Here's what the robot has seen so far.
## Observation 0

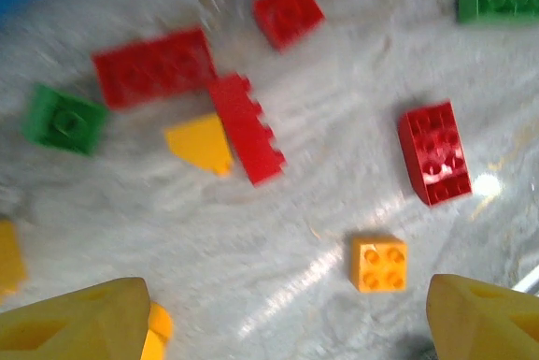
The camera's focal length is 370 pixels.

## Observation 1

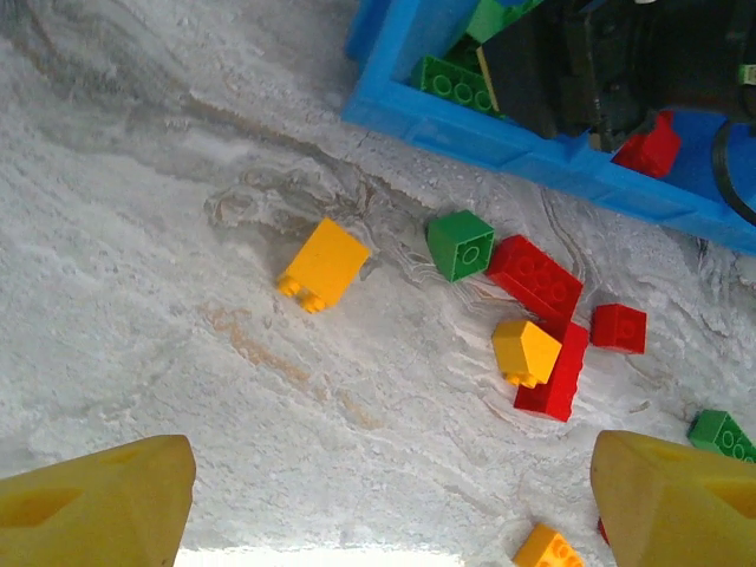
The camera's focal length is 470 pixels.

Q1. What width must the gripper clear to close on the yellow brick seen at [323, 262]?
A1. 3.2 cm

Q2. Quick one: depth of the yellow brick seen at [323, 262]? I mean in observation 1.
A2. 24.5 cm

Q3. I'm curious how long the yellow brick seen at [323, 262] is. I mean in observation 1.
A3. 4.9 cm

